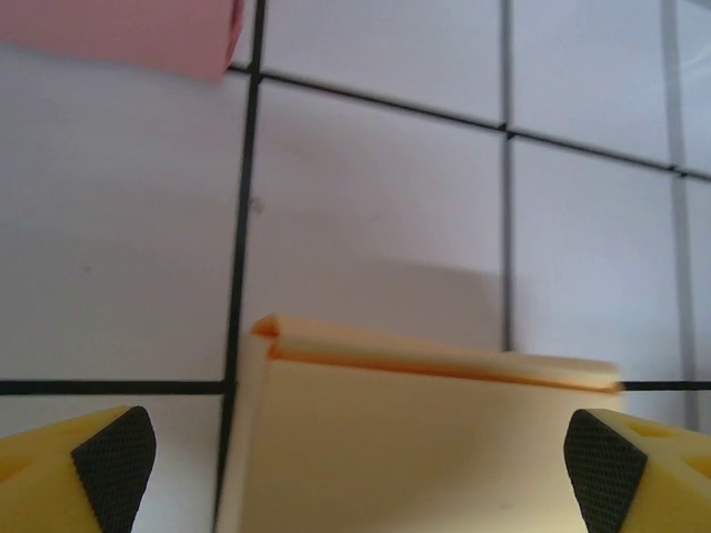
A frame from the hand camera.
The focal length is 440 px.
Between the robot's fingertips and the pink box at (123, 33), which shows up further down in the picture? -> the robot's fingertips
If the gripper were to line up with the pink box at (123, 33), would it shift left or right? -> left
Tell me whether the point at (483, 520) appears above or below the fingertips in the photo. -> below
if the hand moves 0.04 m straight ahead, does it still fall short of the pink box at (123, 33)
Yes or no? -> yes
